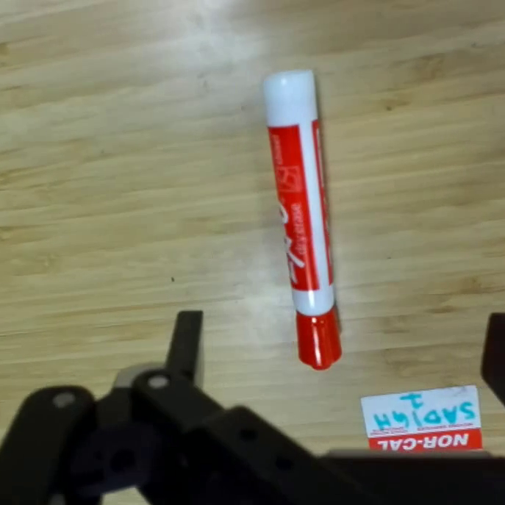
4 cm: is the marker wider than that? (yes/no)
no
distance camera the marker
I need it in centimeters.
18.7
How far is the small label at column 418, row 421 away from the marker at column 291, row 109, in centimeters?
16.1
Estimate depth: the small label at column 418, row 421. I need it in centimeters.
25.7
